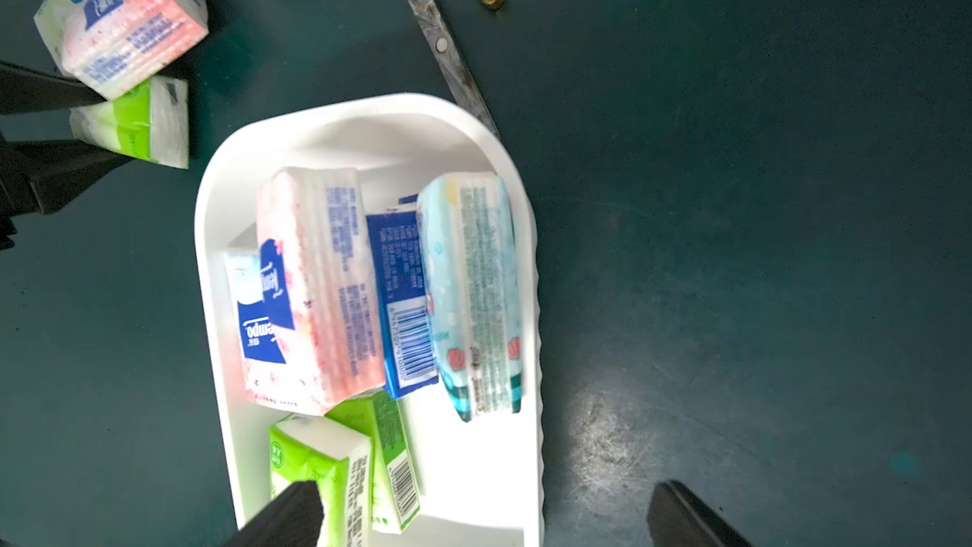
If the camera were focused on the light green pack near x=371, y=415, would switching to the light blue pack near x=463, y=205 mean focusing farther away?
no

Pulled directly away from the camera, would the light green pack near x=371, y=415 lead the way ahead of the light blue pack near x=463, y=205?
yes

